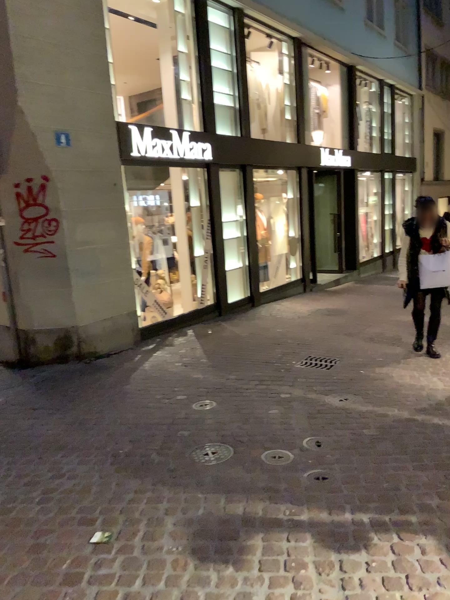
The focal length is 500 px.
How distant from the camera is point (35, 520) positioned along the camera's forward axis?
8.42ft

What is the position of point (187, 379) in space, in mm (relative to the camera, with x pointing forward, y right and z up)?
(4883, -357, -844)

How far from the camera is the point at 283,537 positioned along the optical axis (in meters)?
2.32

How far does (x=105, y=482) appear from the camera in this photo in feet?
9.59

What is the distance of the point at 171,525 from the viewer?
247 centimetres

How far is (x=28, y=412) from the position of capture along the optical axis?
4.12m

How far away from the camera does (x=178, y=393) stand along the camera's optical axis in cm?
447

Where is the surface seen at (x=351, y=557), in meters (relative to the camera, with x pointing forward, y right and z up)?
(2.14, 0.55, -1.13)

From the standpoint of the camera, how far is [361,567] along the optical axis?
2078 mm

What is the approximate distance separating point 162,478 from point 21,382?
2584mm

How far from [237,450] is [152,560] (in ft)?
3.78

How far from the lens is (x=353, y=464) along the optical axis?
298cm

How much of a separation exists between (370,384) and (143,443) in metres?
2.10

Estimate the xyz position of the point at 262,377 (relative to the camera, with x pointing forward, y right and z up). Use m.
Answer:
(4.86, 0.37, -0.82)

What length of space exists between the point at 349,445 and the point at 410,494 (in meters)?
0.67

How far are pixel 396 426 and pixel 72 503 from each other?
7.08 feet

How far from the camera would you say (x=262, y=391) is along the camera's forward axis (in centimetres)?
445
